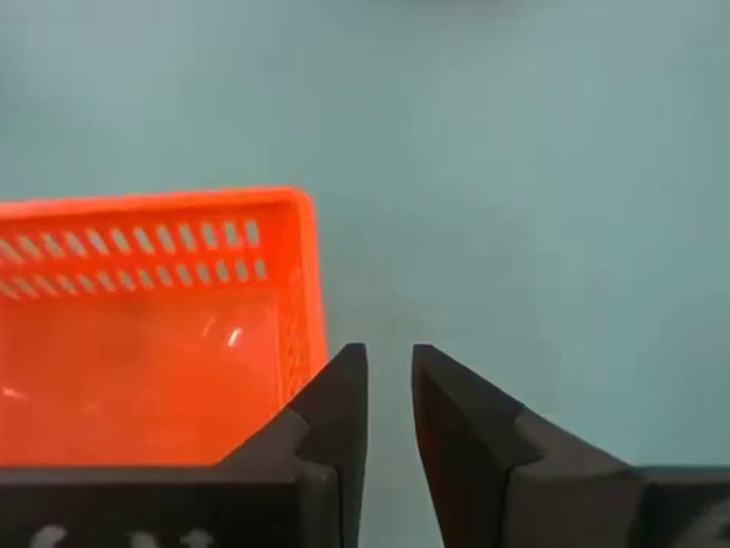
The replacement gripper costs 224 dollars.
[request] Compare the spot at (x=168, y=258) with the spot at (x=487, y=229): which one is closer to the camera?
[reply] The spot at (x=168, y=258).
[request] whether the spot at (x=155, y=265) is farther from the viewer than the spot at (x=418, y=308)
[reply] No.
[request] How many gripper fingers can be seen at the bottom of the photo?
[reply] Two fingers
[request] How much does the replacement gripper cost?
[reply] The replacement gripper costs 224 dollars.
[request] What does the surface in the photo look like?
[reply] It is a plain, smooth, pale blue-green surface.
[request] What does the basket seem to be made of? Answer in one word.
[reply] Plastic
